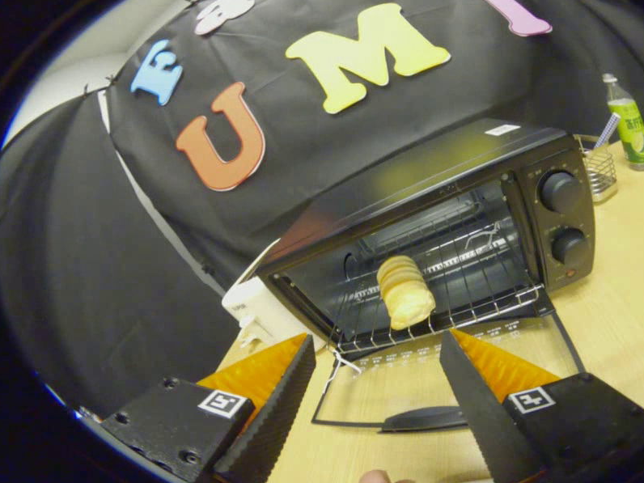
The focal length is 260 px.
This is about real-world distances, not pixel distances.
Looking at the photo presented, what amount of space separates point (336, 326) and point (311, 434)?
0.548ft

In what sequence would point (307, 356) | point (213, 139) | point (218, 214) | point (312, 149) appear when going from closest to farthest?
1. point (307, 356)
2. point (312, 149)
3. point (213, 139)
4. point (218, 214)

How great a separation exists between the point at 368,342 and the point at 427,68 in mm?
611

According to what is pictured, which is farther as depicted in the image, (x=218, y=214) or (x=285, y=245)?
(x=218, y=214)

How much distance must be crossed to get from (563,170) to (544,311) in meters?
0.153

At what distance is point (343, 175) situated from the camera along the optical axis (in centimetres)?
58.6

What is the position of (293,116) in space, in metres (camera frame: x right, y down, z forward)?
(-0.084, -0.343, 0.578)

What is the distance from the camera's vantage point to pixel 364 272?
38.7 centimetres

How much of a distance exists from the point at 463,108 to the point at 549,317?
49.1 centimetres

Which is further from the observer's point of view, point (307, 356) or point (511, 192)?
point (511, 192)

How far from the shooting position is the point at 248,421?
0.067 m

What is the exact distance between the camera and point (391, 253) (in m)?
0.407

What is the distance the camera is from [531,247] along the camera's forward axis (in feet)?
0.549

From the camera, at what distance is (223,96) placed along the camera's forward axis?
2.017 ft

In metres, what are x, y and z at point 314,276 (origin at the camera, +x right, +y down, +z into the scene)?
(-0.009, 0.044, 0.293)

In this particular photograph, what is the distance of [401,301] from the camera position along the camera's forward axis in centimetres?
22.4

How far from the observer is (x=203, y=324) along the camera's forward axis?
2.528ft
